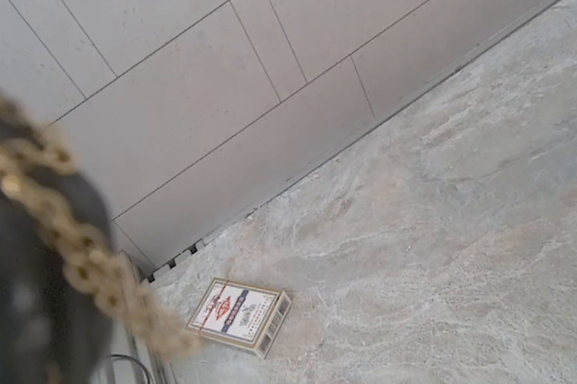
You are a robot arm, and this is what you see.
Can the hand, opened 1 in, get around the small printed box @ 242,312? Nope.
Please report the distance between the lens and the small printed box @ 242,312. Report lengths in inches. 21.0
